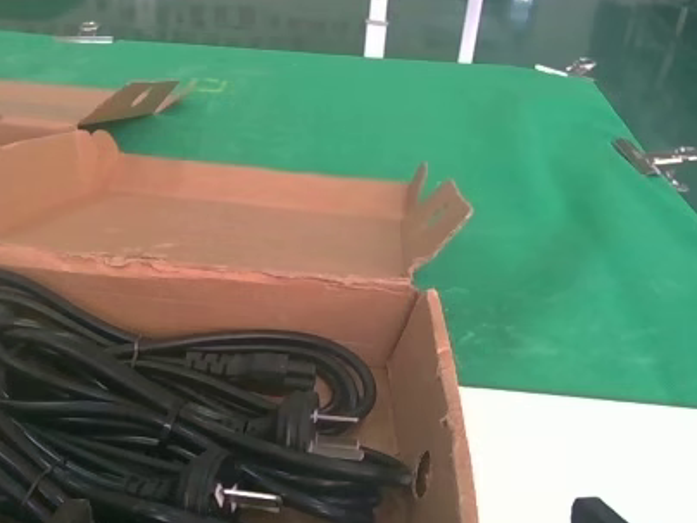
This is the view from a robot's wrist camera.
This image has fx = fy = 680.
Estimate the distance between the camera and the spot at 9,315. Report lengths in inches.
Answer: 11.9
How far is the spot at 276,261 away from the spot at 94,94? Report lengths in inches.
Answer: 13.8
What's the z-distance of the spot at 276,261 from the camera? Report lengths in inches.
Answer: 16.2
how much further is the spot at 9,137 than the spot at 244,470 from the cam
Report lengths in inches.
Answer: 8.7
How far into the scene is the spot at 556,330, counting from the camera? Report lengths in inches.
Answer: 15.4
Report the depth value at the spot at 94,94. Report lengths in inches.
Answer: 25.3
